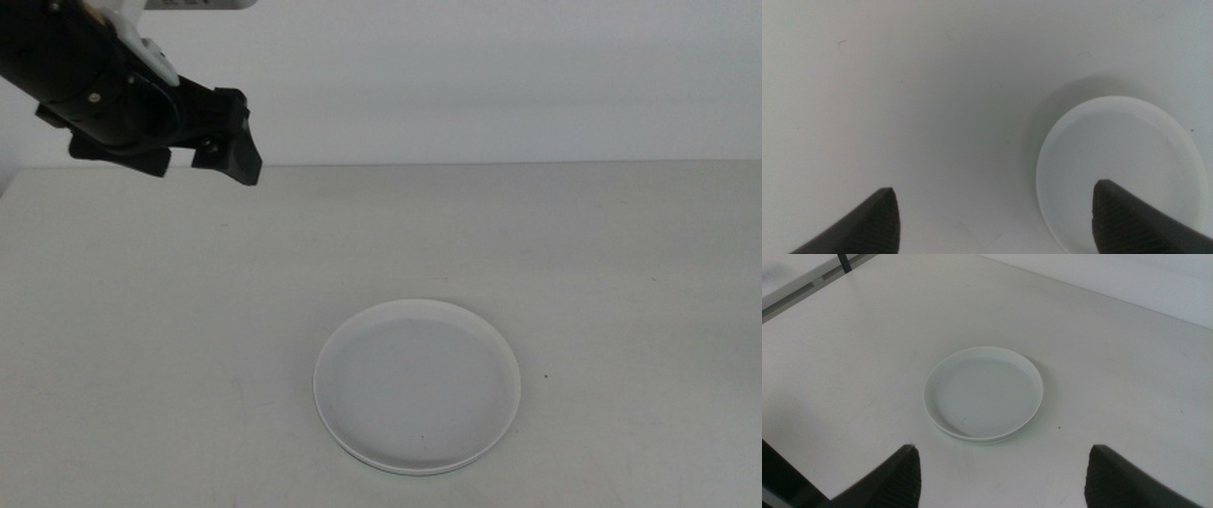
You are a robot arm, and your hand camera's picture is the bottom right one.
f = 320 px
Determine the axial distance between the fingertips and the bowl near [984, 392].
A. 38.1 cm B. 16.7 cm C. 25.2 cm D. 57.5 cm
A
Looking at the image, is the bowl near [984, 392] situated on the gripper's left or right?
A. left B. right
A
